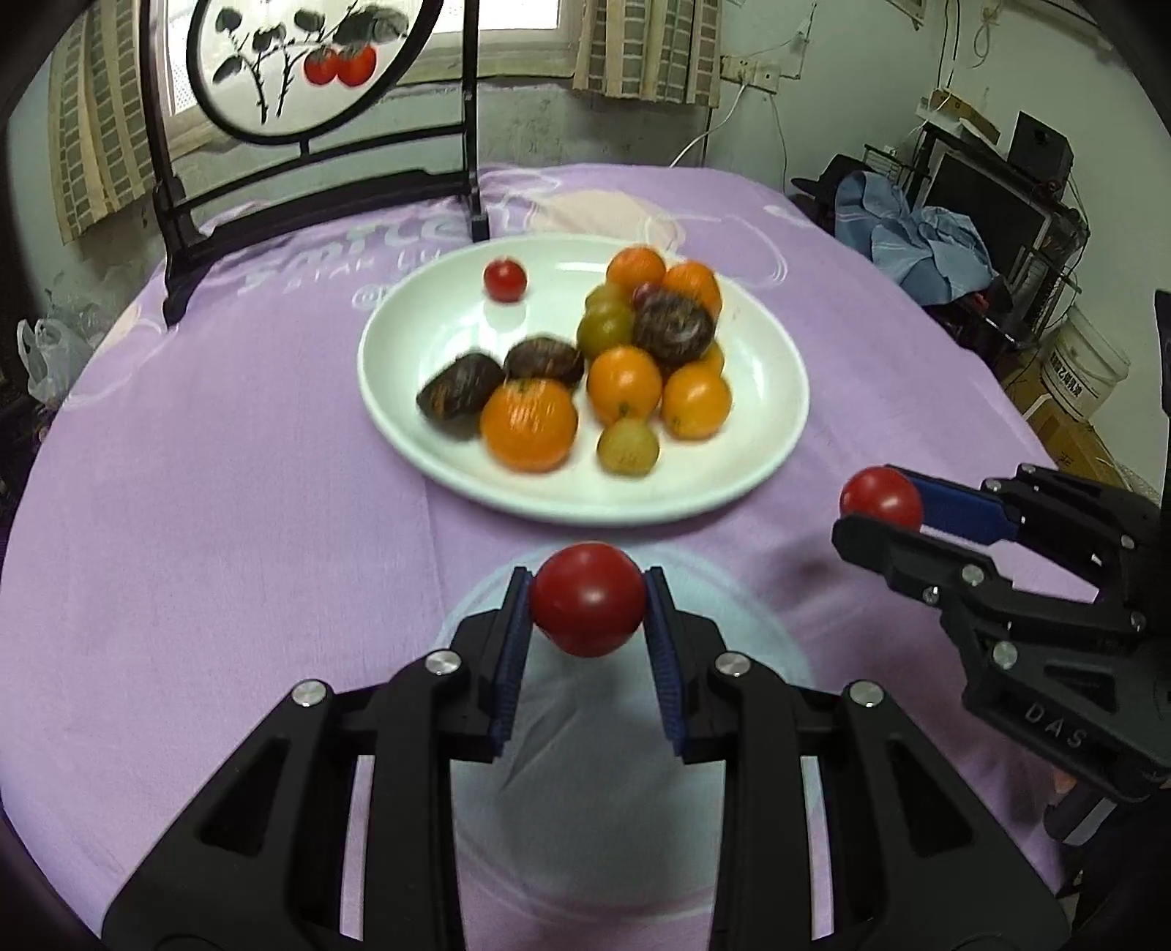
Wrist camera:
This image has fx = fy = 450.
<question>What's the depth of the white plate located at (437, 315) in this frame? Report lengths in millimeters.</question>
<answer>269 mm.</answer>
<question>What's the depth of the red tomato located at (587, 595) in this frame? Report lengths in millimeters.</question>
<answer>104 mm.</answer>
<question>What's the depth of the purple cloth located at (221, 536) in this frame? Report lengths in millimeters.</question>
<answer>170 mm.</answer>
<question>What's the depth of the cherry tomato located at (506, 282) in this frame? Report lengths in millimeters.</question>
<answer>282 mm.</answer>
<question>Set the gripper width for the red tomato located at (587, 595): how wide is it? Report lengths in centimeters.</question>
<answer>2.9 cm.</answer>
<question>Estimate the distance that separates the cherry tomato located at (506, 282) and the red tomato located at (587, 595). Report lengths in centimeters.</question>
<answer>24.2 cm.</answer>
